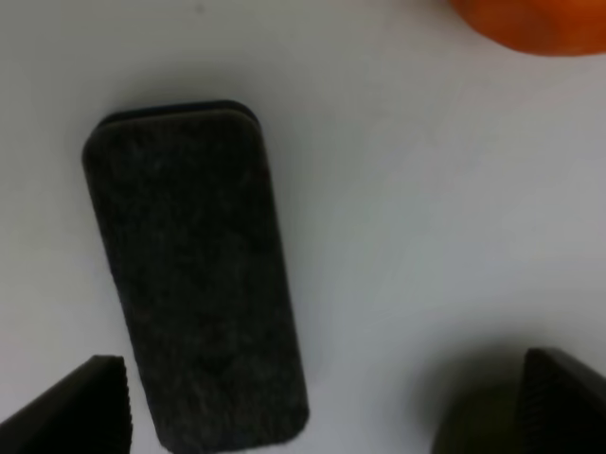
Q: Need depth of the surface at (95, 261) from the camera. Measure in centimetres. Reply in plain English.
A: In camera coordinates, the surface at (95, 261) has a depth of 17.0 centimetres.
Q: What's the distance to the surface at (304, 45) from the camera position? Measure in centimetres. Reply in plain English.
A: The distance from the camera to the surface at (304, 45) is 15.6 centimetres.
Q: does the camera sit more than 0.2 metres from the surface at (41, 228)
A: no
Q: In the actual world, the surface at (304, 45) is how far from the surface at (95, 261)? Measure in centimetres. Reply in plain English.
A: The actual distance between the surface at (304, 45) and the surface at (95, 261) is close to 8.7 centimetres.
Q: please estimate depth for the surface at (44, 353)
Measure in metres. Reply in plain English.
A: Looking through the camera, the surface at (44, 353) is about 0.179 metres away.
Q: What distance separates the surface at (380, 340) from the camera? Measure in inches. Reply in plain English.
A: The surface at (380, 340) appears at a camera distance of 7.9 inches.
